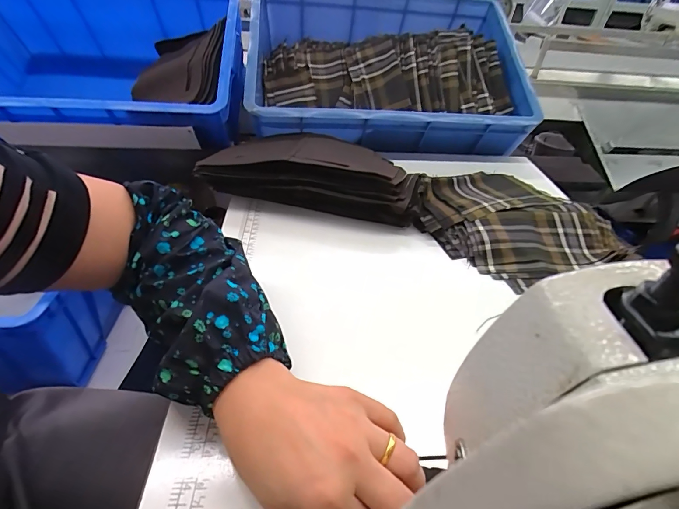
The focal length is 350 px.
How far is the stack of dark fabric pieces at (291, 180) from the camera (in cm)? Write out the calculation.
Edge pixels: (195, 164), (411, 206)
True span ≈ 33.1 cm
Apparent span = √((411 - 195)² + (206 - 164)²) = 220 px
Distance from the camera = focal length · true span / apparent span = 350 · 33.1 / 220 = 52.7 cm
